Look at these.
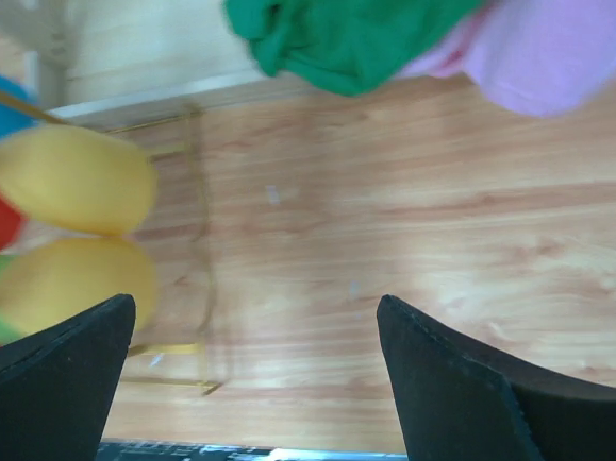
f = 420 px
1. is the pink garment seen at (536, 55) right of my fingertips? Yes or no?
Yes
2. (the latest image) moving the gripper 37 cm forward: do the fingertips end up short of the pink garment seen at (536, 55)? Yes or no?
No
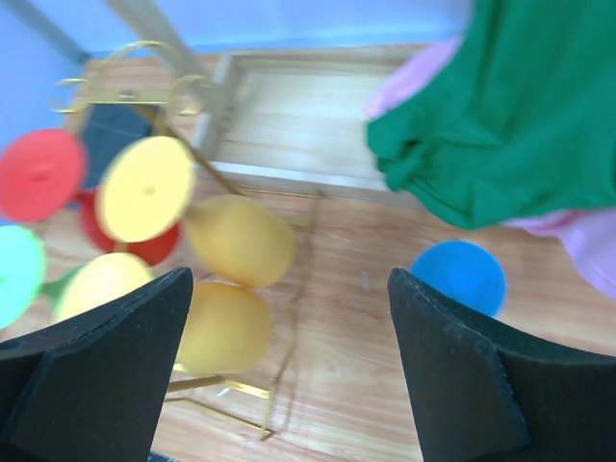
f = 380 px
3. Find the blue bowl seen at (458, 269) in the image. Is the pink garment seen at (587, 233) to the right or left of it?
Right
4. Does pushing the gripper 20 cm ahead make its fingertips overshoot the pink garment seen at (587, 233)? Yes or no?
Yes
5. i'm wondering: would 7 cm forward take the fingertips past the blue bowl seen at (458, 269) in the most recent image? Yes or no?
No
